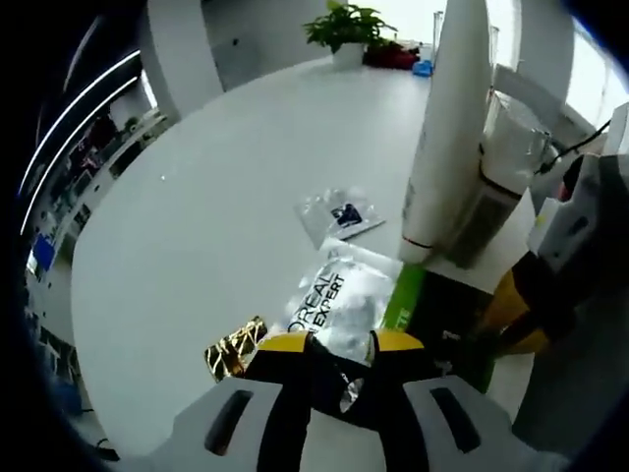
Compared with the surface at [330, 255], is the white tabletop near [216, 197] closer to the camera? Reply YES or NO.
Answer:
NO
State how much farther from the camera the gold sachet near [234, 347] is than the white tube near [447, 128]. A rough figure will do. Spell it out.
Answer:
seven centimetres
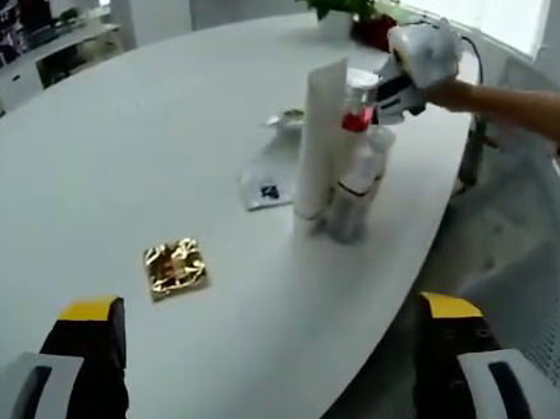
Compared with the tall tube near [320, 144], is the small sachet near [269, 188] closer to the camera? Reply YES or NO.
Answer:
NO
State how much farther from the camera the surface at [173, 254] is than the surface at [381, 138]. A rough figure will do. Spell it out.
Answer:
five centimetres
